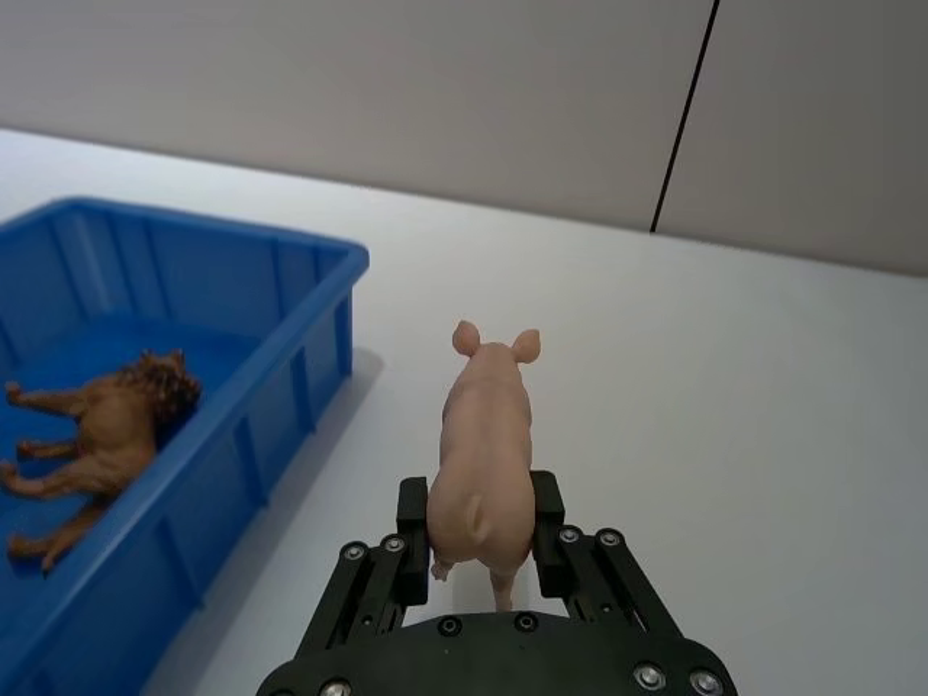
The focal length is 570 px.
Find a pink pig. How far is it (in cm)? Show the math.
Pixel: (485, 437)
Edge pixels: (440, 460), (529, 471)
Size in pixels = √((529 - 440)² + (471 - 460)²) = 90 px
Real size ≈ 2.6 cm
Distance = focal length × real size / size in pixels = 570 × 2.6 / 90 = 16.5 cm
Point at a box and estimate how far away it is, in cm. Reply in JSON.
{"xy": [274, 406], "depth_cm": 23.3}
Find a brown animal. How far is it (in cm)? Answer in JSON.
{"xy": [109, 427], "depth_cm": 22.6}
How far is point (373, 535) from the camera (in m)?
0.24
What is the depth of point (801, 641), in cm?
21.2
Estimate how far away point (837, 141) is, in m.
0.45
